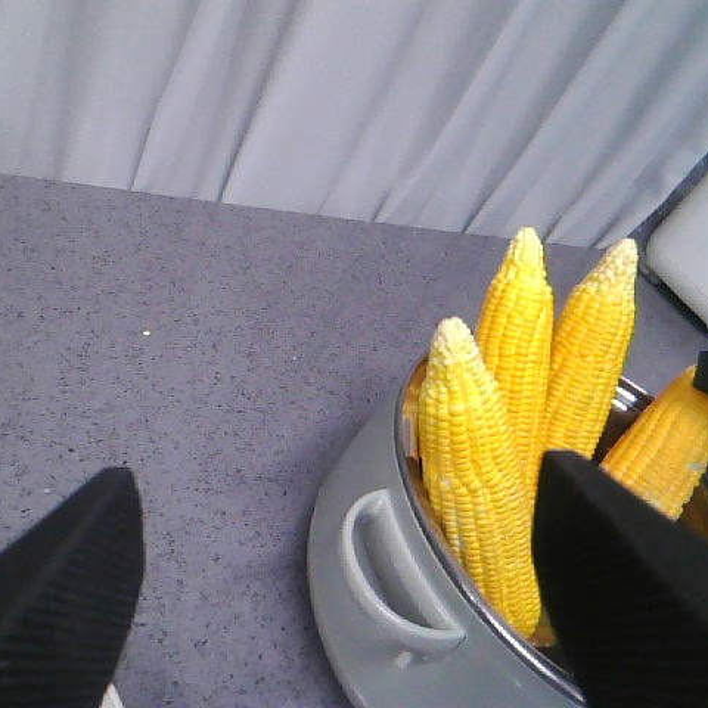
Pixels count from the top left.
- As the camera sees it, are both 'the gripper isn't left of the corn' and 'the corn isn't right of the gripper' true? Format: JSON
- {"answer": "no"}
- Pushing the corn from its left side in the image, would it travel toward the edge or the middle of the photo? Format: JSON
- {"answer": "the edge"}
